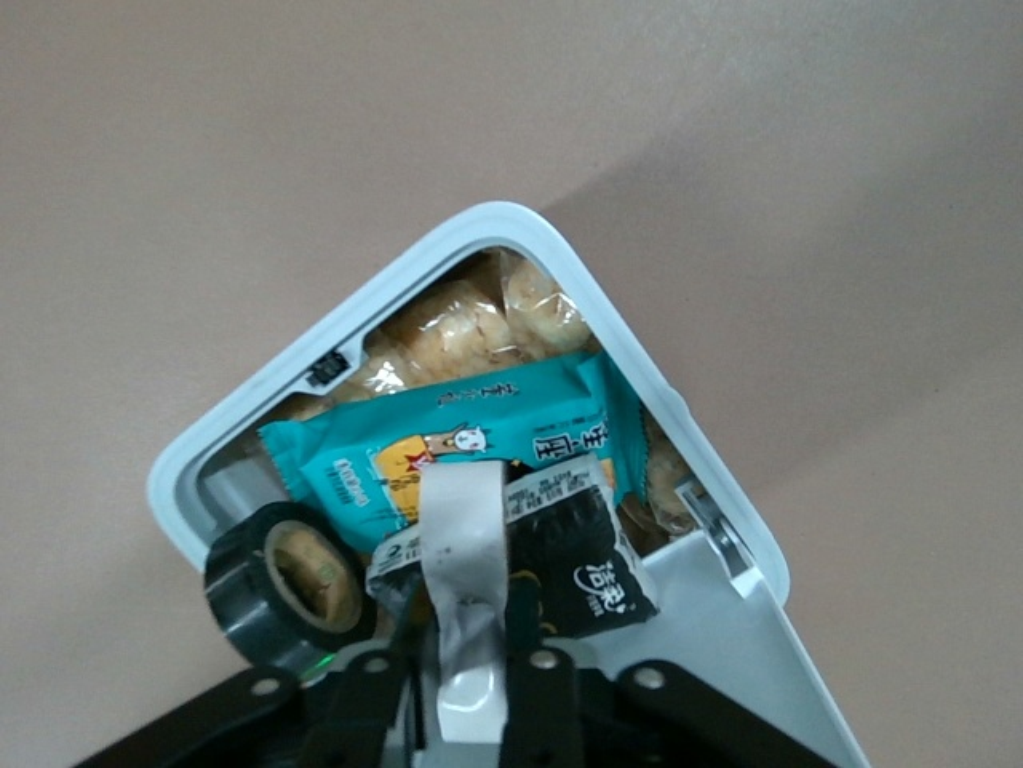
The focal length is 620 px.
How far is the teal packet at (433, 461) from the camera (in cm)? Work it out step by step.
Actual size ≈ 11.4 cm
Edges: (288, 490), (641, 420)
Size in the image = √((641 − 288)² + (490 − 420)²) = 360 px
Distance = focal length × actual size ÷ size in the image = 620 × 11.4 ÷ 360 = 19.6 cm
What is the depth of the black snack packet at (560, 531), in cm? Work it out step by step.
Actual size ≈ 4.7 cm
Edges: (536, 473), (603, 629)
Size in the image = √((603 − 536)² + (629 − 473)²) = 170 px
Distance = focal length × actual size ÷ size in the image = 620 × 4.7 ÷ 170 = 17.1 cm
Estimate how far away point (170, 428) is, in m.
0.319
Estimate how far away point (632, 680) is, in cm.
10.9
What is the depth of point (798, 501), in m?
0.295
